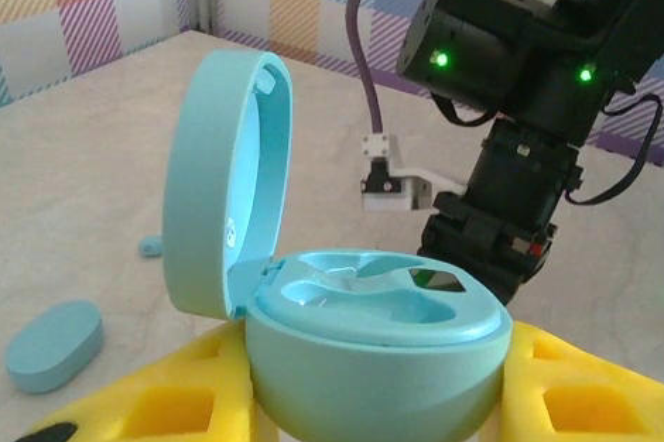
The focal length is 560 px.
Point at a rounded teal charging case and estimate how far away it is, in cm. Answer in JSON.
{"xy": [375, 365], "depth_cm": 6.7}
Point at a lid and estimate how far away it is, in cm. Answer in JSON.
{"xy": [228, 174], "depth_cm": 7.6}
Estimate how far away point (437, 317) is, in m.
0.082
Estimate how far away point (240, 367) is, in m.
0.074
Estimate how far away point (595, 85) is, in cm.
31.9
